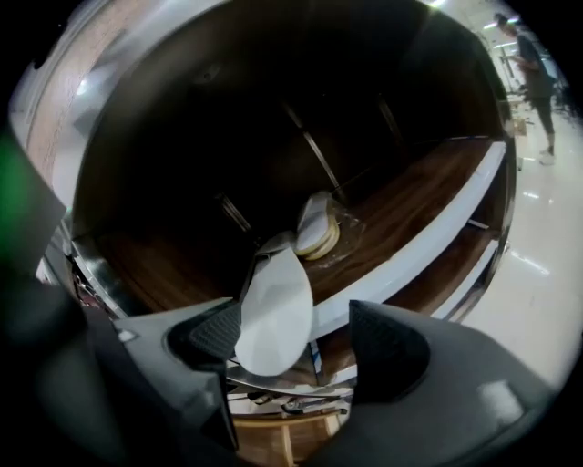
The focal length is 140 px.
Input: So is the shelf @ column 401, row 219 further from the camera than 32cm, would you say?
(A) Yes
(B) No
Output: B
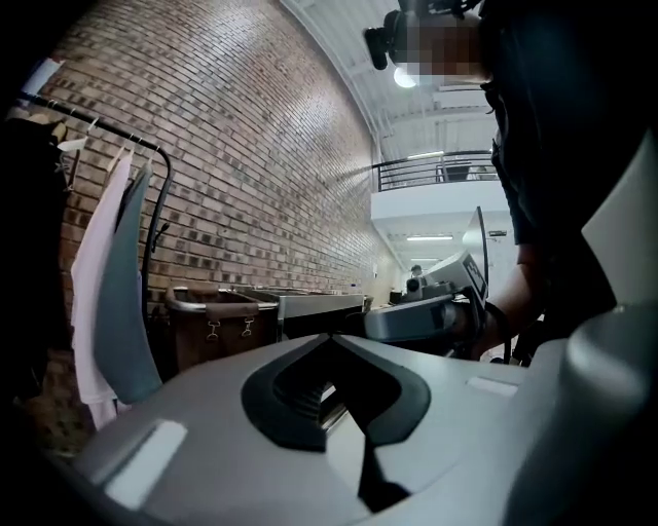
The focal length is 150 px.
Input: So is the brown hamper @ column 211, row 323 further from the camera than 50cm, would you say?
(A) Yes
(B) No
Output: B
